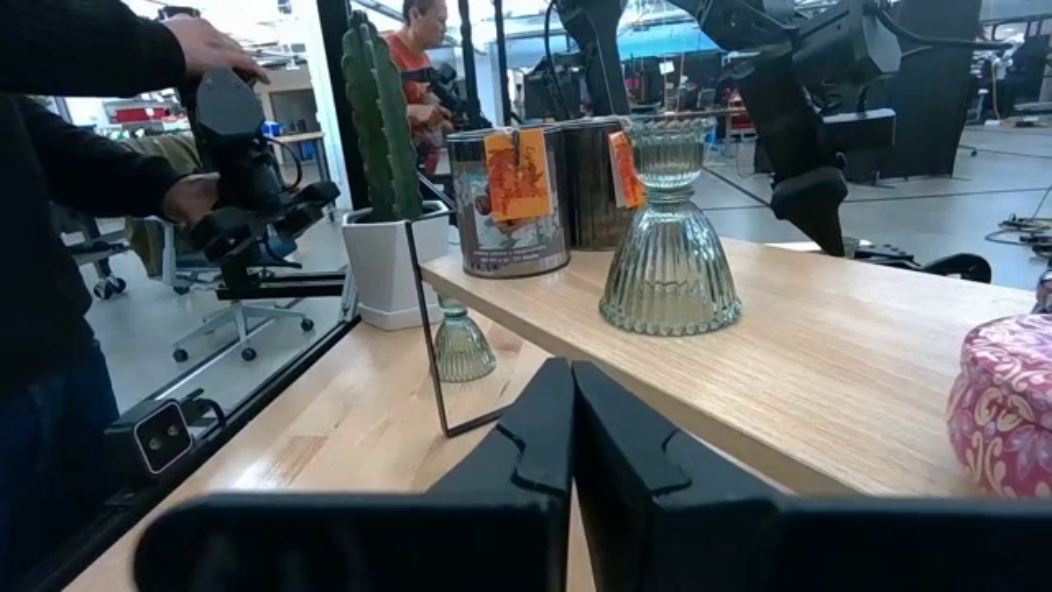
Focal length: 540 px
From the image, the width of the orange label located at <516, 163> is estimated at 1.4 in.
